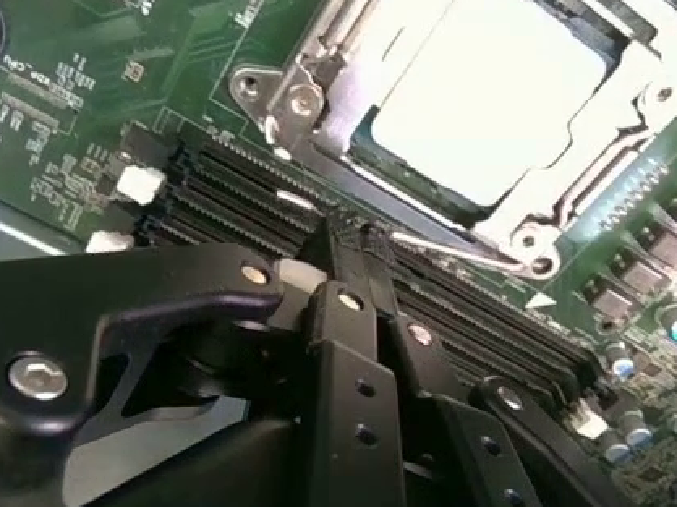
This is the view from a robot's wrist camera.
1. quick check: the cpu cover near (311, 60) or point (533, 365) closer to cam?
The cpu cover near (311, 60) is closer.
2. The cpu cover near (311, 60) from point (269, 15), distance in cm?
I'd say 1.4 centimetres.
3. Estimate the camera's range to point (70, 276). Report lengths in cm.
It's roughly 8.5 centimetres from the lens.
